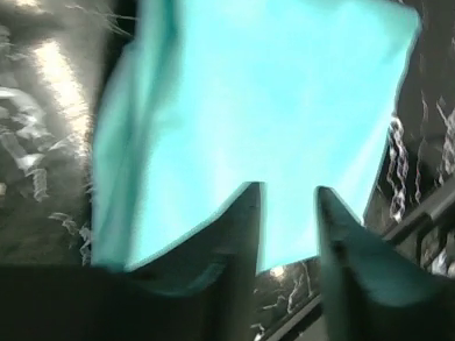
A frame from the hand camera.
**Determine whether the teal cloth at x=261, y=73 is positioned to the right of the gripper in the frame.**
No

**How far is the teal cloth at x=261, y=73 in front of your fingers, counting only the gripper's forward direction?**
0.132 meters

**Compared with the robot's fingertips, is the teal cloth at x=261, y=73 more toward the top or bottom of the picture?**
Top

